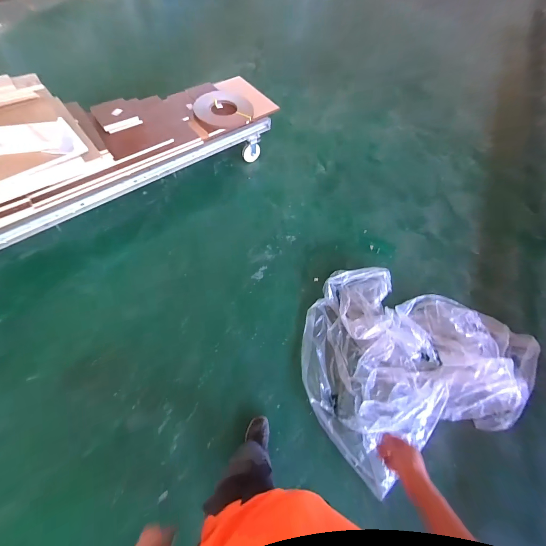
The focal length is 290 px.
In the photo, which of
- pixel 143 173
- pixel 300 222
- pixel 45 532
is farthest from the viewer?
pixel 300 222

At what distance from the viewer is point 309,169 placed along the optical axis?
2.430 meters

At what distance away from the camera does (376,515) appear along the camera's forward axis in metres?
1.233

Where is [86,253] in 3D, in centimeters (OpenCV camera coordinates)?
(-122.3, -13.1, 190.0)

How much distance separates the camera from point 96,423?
129.2 centimetres

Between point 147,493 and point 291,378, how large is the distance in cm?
77.7

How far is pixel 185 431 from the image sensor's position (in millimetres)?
1341

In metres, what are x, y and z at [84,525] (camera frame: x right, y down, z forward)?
(-0.733, 0.982, 1.136)

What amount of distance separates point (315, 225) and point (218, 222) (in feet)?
2.354

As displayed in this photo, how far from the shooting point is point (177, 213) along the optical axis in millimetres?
1995

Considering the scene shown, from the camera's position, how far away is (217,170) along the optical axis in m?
2.297

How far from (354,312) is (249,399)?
0.772 meters

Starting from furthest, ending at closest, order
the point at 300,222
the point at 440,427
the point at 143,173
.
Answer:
the point at 300,222 → the point at 143,173 → the point at 440,427

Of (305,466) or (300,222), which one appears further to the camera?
(300,222)

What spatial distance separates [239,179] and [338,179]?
836 mm

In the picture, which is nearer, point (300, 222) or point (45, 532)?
point (45, 532)

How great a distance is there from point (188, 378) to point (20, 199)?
1185mm

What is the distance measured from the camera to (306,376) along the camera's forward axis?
150.6cm

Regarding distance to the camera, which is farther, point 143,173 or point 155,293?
point 143,173

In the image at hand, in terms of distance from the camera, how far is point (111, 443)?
1269mm

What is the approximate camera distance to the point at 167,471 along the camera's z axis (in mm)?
1266

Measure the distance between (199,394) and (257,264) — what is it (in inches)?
32.33

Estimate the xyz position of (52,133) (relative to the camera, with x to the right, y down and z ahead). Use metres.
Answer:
(-1.050, -0.666, 1.375)
